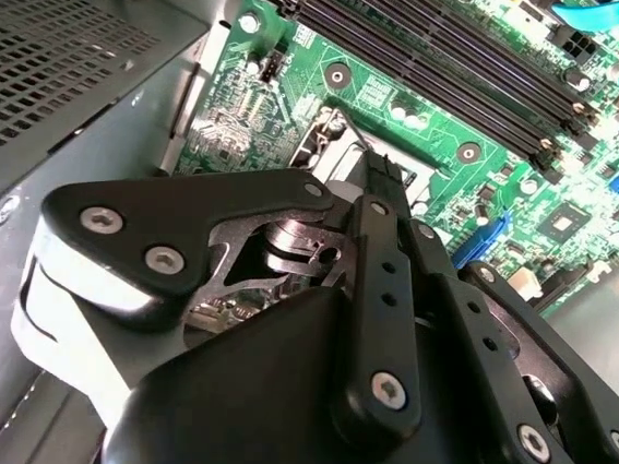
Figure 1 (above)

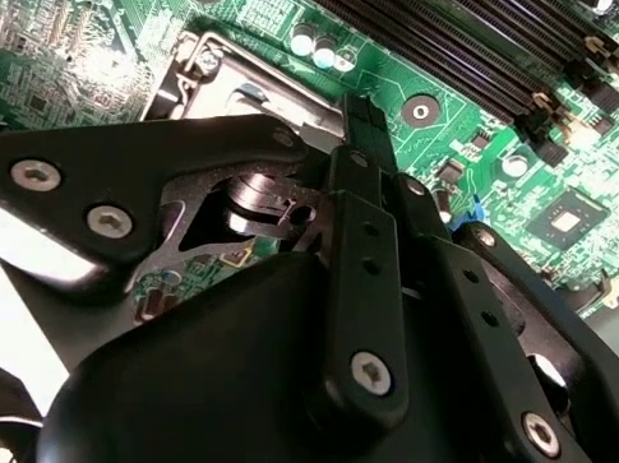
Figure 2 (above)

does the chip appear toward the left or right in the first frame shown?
right
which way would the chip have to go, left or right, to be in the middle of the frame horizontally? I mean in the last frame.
left
